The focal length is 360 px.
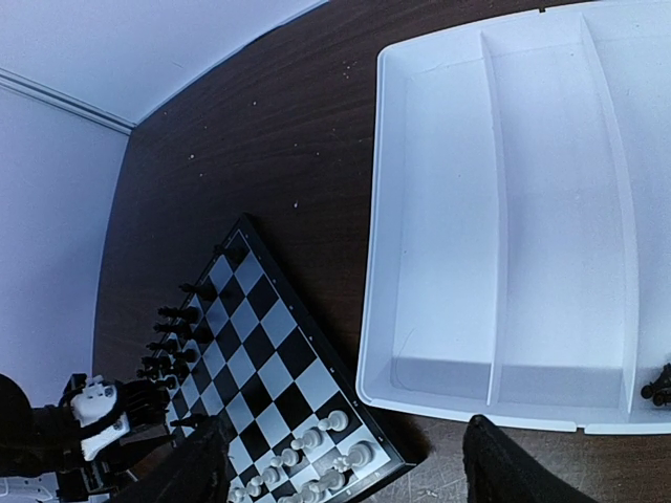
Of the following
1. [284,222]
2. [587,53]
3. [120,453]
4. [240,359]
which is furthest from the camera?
[284,222]

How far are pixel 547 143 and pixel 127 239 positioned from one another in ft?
2.168

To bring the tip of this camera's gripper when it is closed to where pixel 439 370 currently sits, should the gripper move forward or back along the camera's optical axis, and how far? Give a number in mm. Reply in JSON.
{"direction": "forward", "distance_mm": 130}

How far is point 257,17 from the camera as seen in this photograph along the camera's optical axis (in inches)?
17.72

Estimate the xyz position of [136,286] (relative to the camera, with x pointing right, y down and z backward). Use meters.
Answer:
(-0.336, 0.062, -0.519)

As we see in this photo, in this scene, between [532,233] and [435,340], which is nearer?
[532,233]

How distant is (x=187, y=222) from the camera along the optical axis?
1.486 ft

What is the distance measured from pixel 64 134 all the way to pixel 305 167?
0.697 m

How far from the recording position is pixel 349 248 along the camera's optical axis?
290mm

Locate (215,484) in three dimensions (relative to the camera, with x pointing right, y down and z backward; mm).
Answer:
(-35, 65, -79)

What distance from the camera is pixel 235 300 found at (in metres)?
0.334

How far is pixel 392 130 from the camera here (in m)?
0.257

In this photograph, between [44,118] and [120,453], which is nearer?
[120,453]

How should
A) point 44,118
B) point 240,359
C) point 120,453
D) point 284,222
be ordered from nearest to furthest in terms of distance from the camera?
point 120,453 < point 240,359 < point 284,222 < point 44,118

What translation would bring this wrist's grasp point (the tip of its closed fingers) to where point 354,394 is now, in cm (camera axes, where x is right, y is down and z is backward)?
(0.9, 5.0, -14.9)

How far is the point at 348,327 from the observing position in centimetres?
27.5

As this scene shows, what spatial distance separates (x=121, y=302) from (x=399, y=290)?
536 millimetres

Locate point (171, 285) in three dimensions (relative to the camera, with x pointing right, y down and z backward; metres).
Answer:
(-0.230, 0.050, -0.446)

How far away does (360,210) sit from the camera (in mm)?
292

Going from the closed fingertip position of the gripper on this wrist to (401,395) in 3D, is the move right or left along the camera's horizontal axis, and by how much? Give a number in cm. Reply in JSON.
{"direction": "right", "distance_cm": 3.7}

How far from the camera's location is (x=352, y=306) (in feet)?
0.907

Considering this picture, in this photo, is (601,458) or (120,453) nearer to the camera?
(601,458)

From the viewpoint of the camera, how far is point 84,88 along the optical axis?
589 mm

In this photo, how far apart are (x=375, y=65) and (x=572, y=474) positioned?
37.3 cm

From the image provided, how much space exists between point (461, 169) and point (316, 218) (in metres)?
0.136

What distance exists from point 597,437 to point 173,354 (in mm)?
422

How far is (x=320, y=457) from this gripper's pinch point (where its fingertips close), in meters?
0.187
